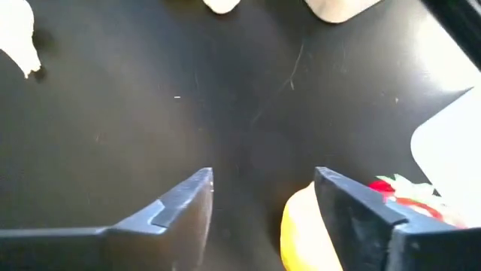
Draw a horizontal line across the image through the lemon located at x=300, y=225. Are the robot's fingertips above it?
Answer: Yes.
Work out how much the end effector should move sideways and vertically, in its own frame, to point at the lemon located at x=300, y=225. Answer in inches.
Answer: 1.1 inches to the right and 2.5 inches down.
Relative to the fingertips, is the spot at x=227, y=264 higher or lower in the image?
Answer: Lower.
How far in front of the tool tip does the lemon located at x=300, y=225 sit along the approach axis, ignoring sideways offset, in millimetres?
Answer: 44 millimetres.
